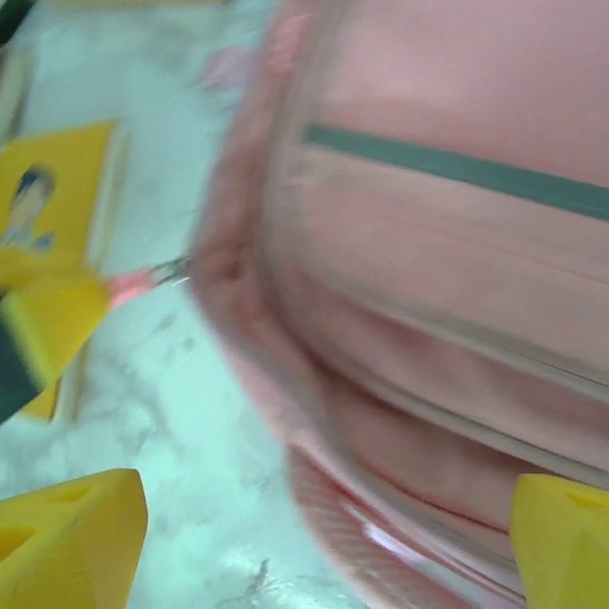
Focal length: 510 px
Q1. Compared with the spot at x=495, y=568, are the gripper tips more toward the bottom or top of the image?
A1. top

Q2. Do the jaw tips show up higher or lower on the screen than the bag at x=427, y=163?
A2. lower

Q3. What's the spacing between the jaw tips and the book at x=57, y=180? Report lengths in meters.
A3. 0.367 m

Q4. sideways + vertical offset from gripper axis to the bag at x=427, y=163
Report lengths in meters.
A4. right by 0.034 m, then up by 0.041 m

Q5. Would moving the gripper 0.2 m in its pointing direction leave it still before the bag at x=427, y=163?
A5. no

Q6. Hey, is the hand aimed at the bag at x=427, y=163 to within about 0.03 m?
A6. no

